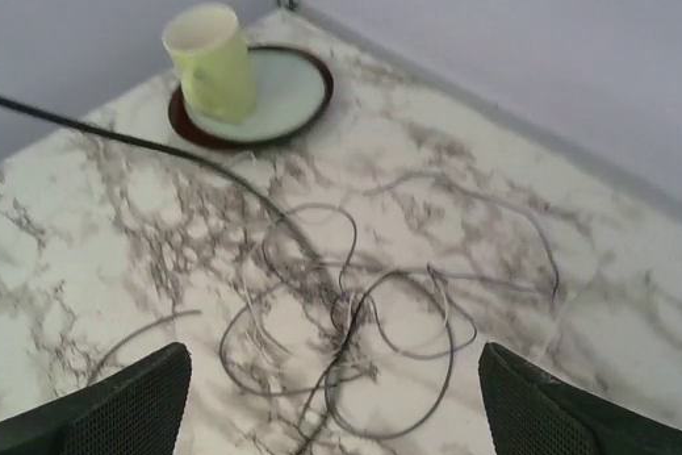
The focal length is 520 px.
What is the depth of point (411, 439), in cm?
39.9
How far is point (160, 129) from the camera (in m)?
0.644
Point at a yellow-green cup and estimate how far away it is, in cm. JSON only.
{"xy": [204, 42], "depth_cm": 56.2}
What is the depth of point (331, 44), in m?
0.713
